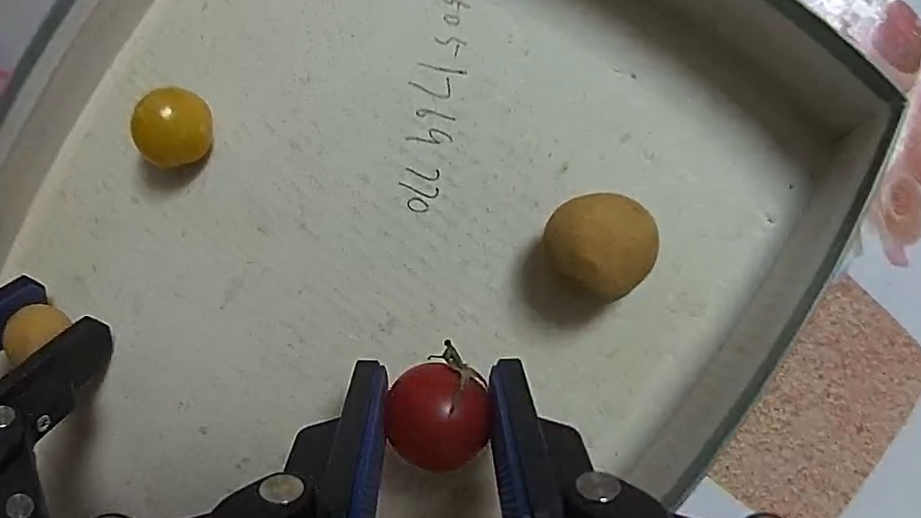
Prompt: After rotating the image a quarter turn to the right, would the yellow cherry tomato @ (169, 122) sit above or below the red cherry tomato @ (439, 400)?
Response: above

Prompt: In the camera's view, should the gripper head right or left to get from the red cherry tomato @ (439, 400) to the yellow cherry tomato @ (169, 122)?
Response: left

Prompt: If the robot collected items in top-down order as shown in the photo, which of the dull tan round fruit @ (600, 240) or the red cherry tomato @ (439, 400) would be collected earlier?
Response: the dull tan round fruit

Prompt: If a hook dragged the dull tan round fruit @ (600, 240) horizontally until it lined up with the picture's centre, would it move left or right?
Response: left

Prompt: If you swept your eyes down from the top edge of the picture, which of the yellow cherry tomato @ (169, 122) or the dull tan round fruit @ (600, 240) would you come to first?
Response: the yellow cherry tomato

